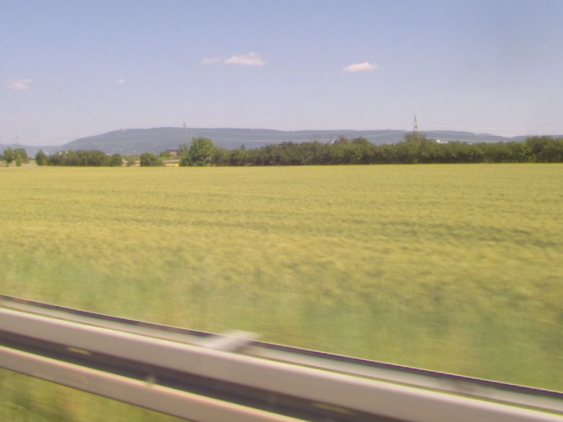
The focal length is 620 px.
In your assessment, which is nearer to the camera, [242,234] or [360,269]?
[360,269]

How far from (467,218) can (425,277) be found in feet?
43.0

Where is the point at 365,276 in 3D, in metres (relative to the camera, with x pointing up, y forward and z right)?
(-1.00, 10.07, 1.31)

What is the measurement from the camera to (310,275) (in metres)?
10.3

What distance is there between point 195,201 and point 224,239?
17.8m

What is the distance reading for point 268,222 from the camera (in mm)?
21709

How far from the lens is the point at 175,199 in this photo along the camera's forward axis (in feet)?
111

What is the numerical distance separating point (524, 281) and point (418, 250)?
17.0 ft

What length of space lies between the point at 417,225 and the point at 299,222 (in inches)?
155

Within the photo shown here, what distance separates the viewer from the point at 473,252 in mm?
13697

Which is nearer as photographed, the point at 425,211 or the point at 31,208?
the point at 425,211

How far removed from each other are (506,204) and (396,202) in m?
5.11

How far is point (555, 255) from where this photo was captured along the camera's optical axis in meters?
13.7

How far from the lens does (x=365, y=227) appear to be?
20.3m

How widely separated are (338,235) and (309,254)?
5.72 m

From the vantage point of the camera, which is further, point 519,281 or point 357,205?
point 357,205

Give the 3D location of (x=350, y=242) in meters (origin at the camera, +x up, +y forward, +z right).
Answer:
(-0.75, 15.63, 1.69)

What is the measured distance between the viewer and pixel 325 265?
11408 mm

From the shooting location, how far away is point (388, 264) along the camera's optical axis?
1106 centimetres

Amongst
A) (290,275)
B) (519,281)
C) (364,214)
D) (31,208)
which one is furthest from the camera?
(31,208)

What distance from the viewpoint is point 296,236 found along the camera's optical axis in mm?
16856

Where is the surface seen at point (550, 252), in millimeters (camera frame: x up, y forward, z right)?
(-849, 13881, 5777)

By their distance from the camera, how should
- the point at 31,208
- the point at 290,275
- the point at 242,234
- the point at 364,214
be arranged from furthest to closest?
the point at 31,208 → the point at 364,214 → the point at 242,234 → the point at 290,275
